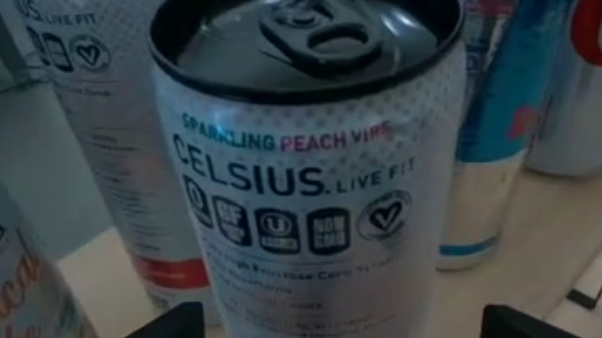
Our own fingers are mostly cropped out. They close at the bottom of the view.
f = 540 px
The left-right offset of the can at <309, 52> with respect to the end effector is 1.0 cm to the left.
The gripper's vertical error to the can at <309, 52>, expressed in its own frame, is 5.4 cm up.
